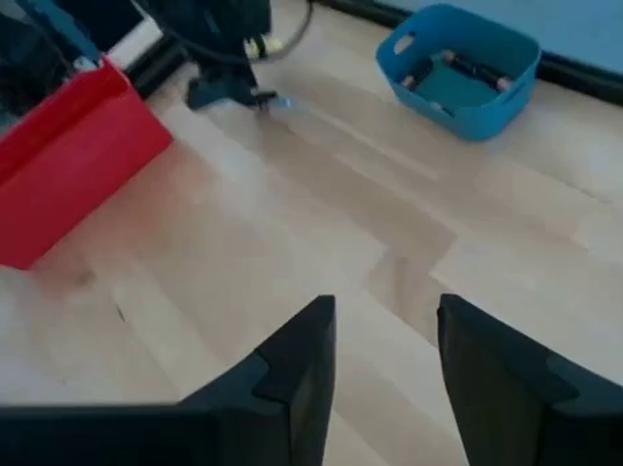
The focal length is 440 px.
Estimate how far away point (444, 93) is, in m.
0.481
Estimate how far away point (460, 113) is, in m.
0.398
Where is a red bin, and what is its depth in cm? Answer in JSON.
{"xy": [47, 173], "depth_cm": 50.8}
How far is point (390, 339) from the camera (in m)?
0.375
